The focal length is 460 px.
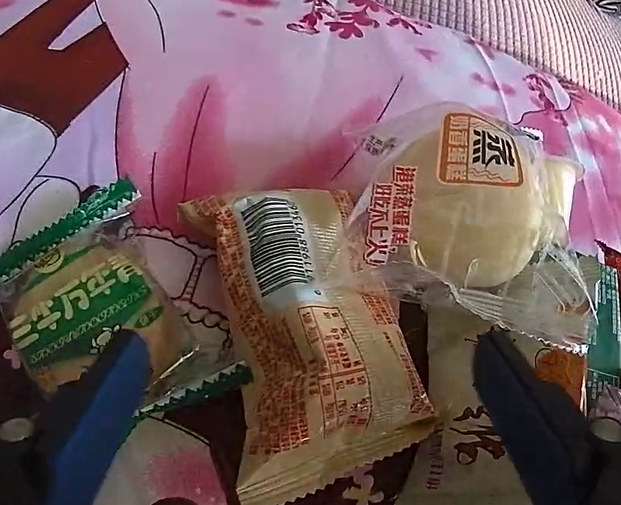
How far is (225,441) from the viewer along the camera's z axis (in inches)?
5.18

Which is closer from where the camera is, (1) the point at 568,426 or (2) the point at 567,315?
(1) the point at 568,426

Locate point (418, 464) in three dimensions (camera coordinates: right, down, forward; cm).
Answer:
(3.5, 6.9, 13.5)

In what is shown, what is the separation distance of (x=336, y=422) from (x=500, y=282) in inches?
2.52

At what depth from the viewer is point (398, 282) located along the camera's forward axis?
12.9cm

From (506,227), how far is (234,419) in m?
0.100

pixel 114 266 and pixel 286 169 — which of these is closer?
pixel 114 266

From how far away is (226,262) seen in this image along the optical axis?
0.435ft

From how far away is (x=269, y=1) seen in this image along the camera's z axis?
249mm

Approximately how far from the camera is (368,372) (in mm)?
111

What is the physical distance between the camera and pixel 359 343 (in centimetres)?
11.5

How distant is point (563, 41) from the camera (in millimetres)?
321

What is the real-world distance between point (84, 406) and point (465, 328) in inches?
4.67

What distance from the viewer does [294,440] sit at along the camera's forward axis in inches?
4.16

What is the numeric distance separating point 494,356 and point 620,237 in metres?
0.173

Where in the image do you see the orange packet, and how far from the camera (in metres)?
(317, 342), 0.111 metres

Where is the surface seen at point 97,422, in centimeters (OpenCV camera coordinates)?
(-4.1, 3.4, 7.9)

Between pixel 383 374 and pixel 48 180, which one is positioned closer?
pixel 383 374
